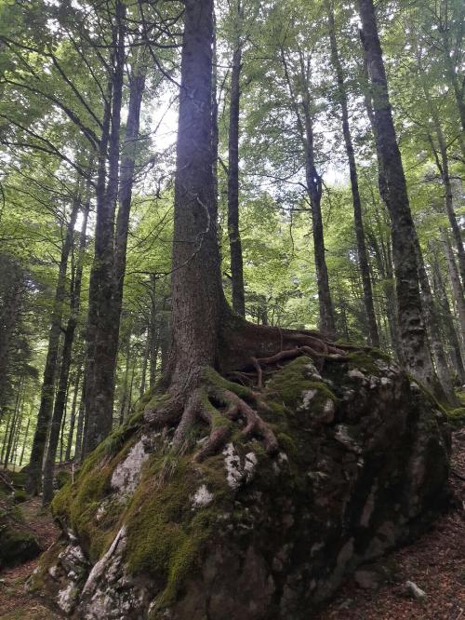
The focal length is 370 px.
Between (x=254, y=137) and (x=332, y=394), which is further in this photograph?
(x=254, y=137)

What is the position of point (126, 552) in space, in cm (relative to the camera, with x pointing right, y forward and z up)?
(-101, 347, -230)

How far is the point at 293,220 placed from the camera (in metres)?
16.4

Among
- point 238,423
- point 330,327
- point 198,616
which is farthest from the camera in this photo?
point 330,327

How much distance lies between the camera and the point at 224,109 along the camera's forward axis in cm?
1452

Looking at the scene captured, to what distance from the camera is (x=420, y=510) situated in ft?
17.0

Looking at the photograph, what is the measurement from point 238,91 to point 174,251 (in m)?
8.90

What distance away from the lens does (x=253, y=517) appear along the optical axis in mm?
3588

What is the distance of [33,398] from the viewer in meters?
29.4

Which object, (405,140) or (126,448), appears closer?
(126,448)

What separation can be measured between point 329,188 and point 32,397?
26071 mm

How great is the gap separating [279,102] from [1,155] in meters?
9.15

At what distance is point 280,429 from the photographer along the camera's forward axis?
4.57 meters

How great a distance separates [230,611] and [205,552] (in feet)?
1.65

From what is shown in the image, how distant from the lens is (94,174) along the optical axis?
29.7ft

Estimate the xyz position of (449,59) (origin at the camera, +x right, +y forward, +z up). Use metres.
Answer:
(6.48, 10.93, 7.48)

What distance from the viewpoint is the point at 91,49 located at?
9.14 m

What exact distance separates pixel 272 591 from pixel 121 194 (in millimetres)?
9595

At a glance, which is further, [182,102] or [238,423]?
[182,102]

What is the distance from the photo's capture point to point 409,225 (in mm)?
7625

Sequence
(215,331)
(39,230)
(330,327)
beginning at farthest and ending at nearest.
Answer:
(39,230), (330,327), (215,331)

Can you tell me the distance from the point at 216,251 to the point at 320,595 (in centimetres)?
464

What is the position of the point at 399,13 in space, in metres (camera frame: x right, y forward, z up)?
(5.95, 13.04, 10.55)
